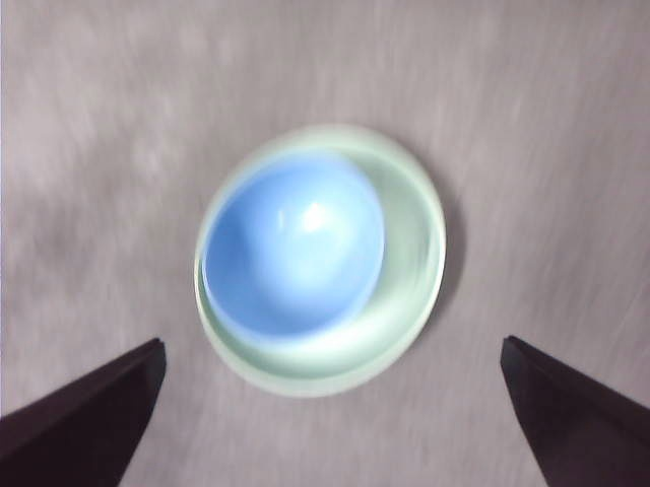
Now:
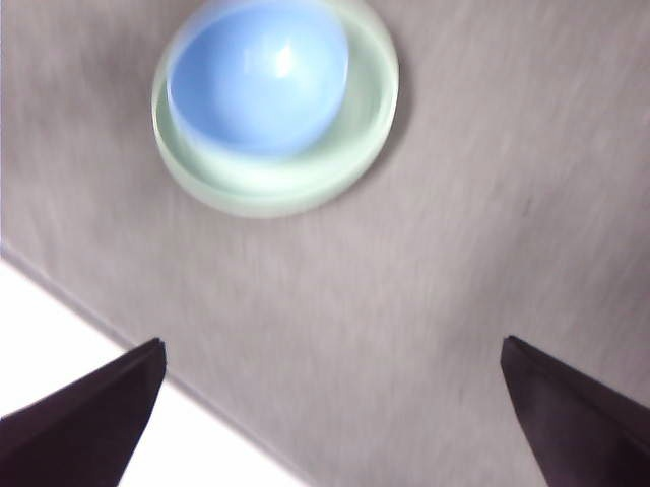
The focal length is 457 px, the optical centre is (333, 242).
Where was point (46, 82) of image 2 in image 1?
[14, 271]
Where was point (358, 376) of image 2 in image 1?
[323, 465]
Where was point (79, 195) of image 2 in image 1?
[54, 361]
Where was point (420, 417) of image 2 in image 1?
out of view
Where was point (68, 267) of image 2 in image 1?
hidden
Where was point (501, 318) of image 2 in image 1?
[443, 359]
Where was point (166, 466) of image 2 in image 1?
out of view
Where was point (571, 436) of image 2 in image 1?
on the gripper
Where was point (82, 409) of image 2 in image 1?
on the gripper
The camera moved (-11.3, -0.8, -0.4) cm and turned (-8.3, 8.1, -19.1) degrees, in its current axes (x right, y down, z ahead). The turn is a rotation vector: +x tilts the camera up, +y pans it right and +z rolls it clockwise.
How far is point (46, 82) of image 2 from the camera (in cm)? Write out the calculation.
In image 1: (14, 271)
Lens distortion: small
With the camera's turn undone = (14, 271) rotated by (8.3, -8.1, 19.1) degrees = (-79, 72)
Shift in x = -79 - 46 = -125 px
Pixels from centre = -79 - 333 = -412 px
Depth = (focal length · move right - pixels from centre · move ahead) / shift = (457 · (-11.3) - (-412) · (-0.4)) / (-125) = (-5164.1 - 164.8) / (-125) = -5328.9 / (-125) = 42.6 cm
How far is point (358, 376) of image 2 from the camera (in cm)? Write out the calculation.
In image 1: (323, 465)
Lens distortion: small
With the camera's turn undone = (323, 465) rotated by (8.3, -8.1, 19.1) degrees = (201, 368)
Shift in x = 201 - 358 = -157 px
Pixels from centre = 201 - 333 = -132 px
Depth = (focal length · move right - pixels from centre · move ahead) / shift = (457 · (-11.3) - (-132) · (-0.4)) / (-157) = (-5164.1 - 52.8) / (-157) = -5216.9 / (-157) = 33.2 cm
